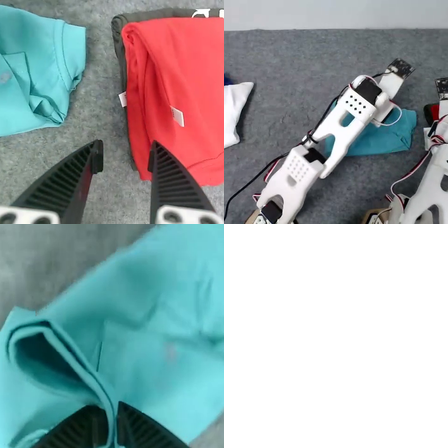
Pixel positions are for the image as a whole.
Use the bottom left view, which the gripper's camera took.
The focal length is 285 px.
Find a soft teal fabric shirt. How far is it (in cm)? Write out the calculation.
Pixel: (177, 330)
Endpoints: (65, 291), (199, 434)
Span in pixels = sqrt((199 - 65)^2 + (434 - 291)^2) = 196 px
Physical span: about 12.0 cm
Distance from the camera = focal length * physical span / span in pixels = 285 * 12.0 / 196 = 17.4 cm
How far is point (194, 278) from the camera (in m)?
0.170
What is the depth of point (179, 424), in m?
0.177
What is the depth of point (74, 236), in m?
0.182
